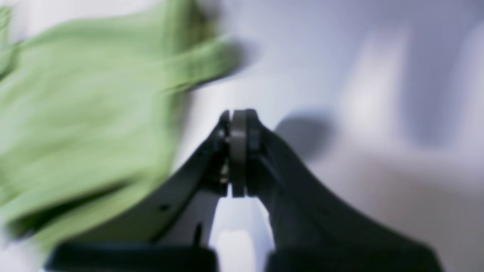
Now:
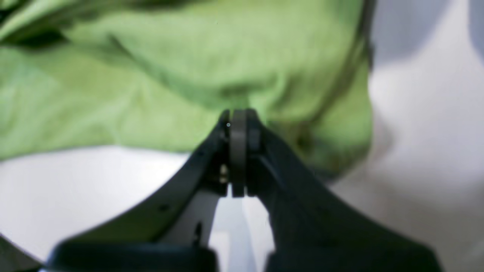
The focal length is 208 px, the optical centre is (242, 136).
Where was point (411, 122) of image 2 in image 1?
hidden
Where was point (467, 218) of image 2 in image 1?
out of view
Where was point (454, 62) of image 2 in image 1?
[350, 159]
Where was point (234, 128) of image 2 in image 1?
on the gripper
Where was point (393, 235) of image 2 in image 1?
on the gripper
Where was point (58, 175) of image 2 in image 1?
out of view
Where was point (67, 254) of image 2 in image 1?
on the gripper
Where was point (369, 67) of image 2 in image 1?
hidden
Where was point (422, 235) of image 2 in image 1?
out of view
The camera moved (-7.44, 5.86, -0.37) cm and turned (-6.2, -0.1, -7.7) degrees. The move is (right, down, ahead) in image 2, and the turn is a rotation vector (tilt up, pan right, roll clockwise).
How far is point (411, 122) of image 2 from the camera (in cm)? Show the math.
Same point in image 1: hidden, so can't triangulate
Depth ~ 13.8 cm
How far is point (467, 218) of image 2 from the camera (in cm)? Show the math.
Same point in image 1: out of view, so can't triangulate
Depth ~ 12.7 cm
